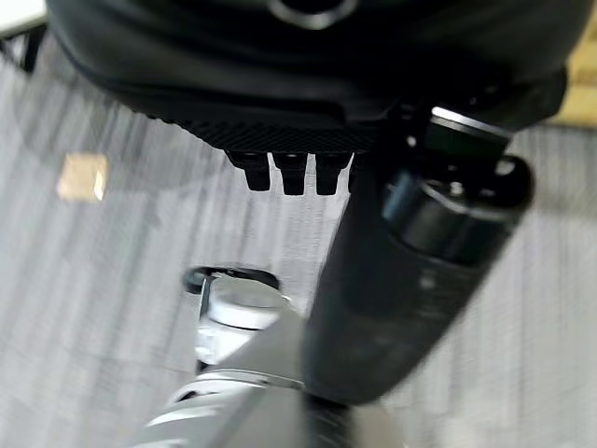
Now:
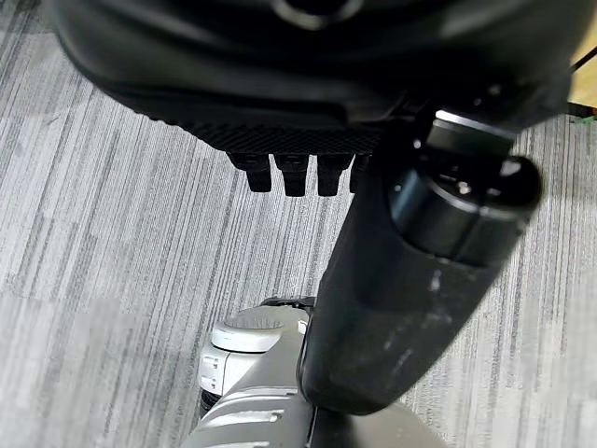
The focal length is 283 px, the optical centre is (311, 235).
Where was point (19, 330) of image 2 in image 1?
[167, 402]
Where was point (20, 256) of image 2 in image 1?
[165, 323]
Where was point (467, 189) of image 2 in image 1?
on the gripper
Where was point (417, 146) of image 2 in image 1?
on the gripper
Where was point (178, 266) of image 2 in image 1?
hidden
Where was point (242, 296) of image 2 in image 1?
hidden
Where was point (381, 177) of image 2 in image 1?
on the gripper
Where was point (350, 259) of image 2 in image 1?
on the gripper
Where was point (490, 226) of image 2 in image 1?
on the gripper
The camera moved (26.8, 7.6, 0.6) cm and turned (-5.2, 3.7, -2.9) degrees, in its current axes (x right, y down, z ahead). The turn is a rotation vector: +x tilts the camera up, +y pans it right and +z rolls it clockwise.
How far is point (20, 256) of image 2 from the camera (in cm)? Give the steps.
In image 1: (165, 323)
Lens distortion: small
With the camera's turn undone = (165, 323) rotated by (5.2, -3.7, 2.9) degrees = (141, 290)
Parallax in x = 141 − 20 = 121 px
Pixels from centre = 141 − 311 = -170 px
Depth = (focal length × move right − pixels from centre × move ahead) / parallax = (283 × 26.8 − (-170) × 0.6) / 121 = (7584.4 − (-102)) / 121 = 7686.4 / 121 = 63.5 cm
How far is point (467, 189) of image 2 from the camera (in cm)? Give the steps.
In image 1: it moves with the camera, so can't triangulate
Depth ≈ 4.5 cm
